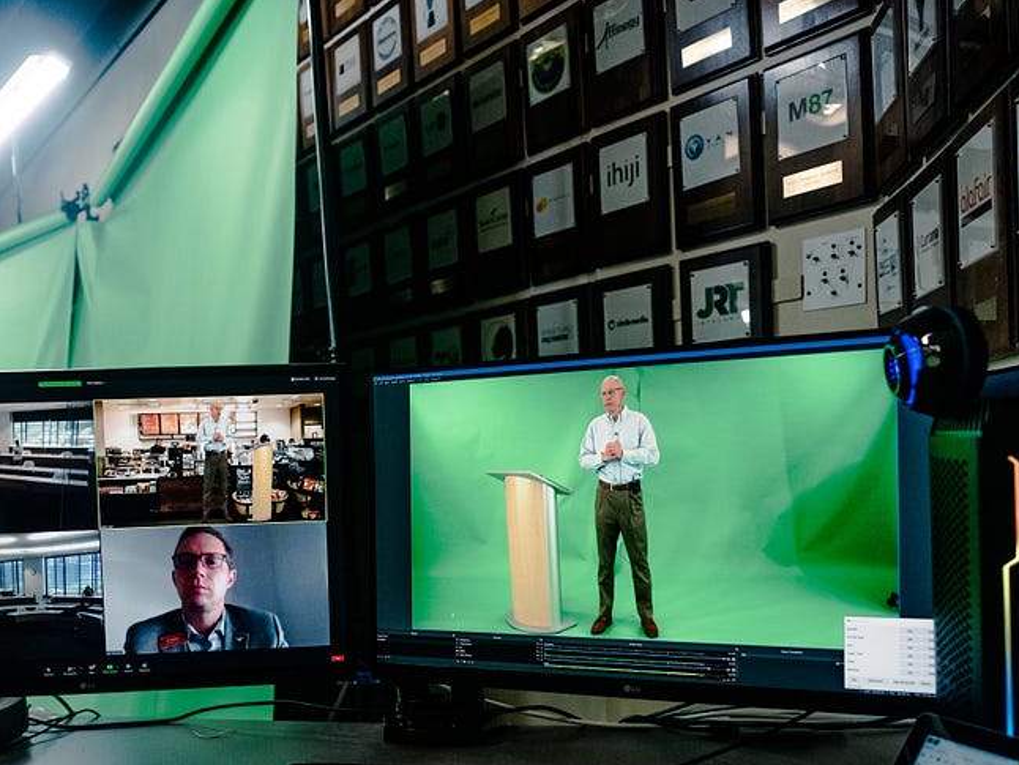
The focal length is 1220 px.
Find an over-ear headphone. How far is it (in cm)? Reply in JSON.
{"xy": [937, 360], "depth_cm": 102.7}
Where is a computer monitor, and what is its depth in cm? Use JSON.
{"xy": [715, 522], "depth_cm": 133.1}
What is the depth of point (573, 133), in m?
1.839
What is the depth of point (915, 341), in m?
1.046
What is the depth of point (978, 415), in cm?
102.6
